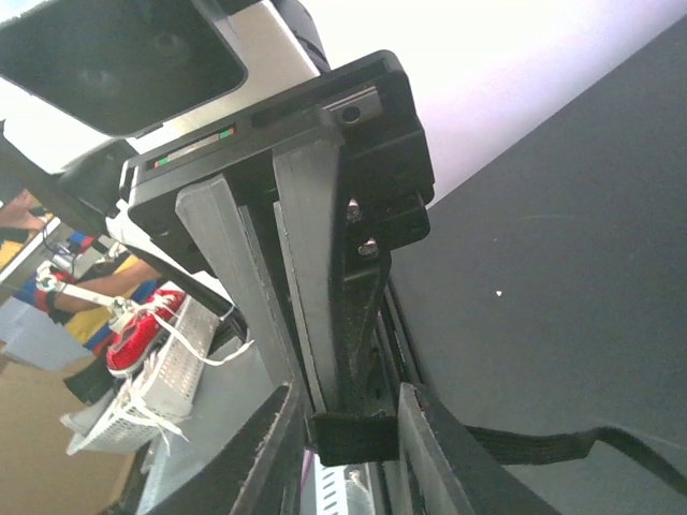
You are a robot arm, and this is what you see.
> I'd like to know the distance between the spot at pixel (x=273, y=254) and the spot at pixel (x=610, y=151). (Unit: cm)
~52.5 centimetres
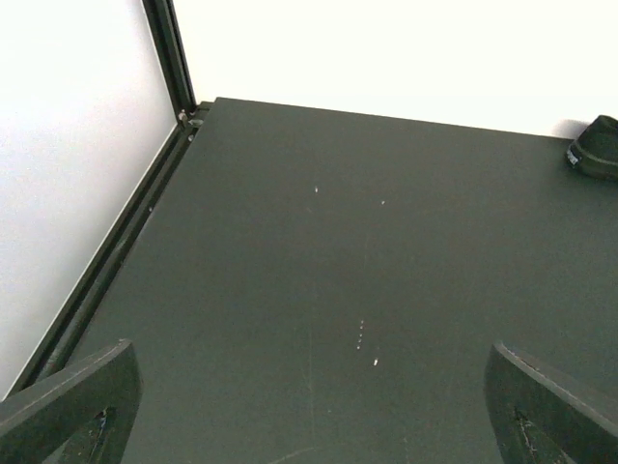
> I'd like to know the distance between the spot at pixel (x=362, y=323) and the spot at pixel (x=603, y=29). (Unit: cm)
~46.0 centimetres
